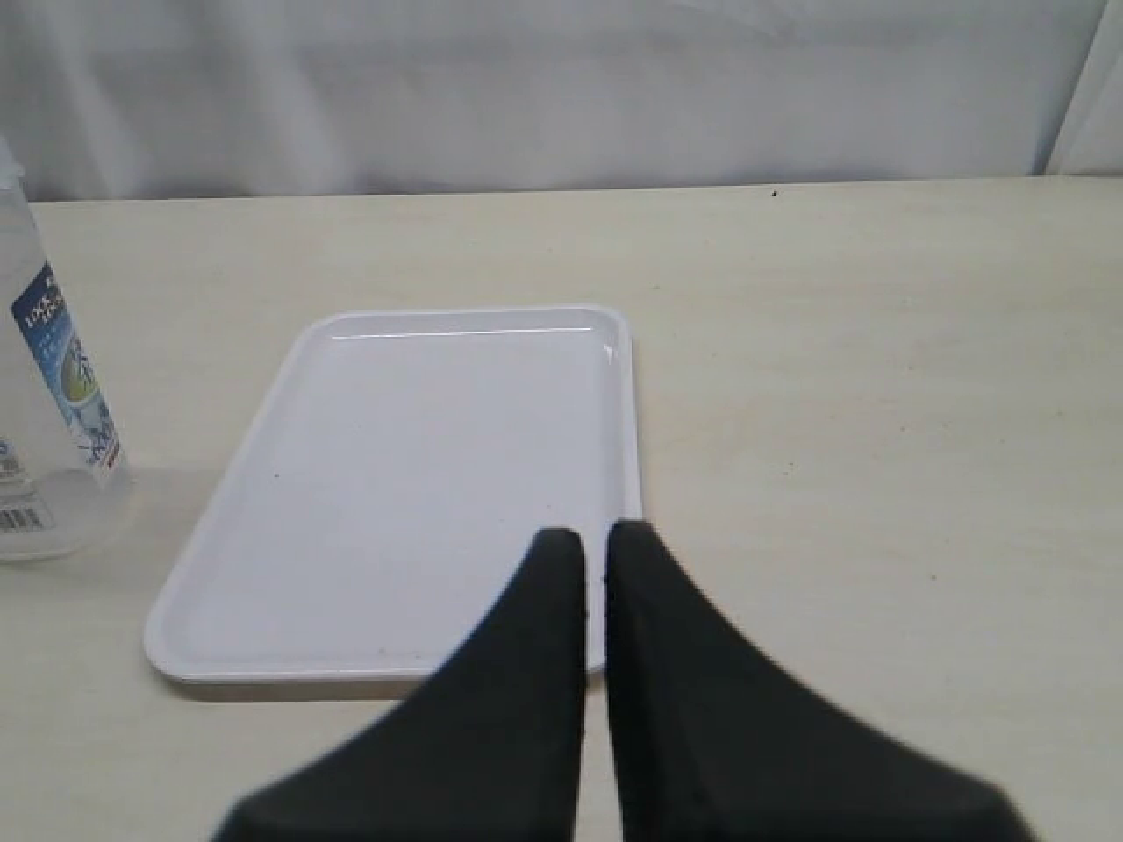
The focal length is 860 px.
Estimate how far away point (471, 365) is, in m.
0.488
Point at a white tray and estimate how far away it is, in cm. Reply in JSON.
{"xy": [414, 442], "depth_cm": 43.3}
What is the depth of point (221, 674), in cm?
32.0
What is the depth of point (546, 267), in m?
0.584
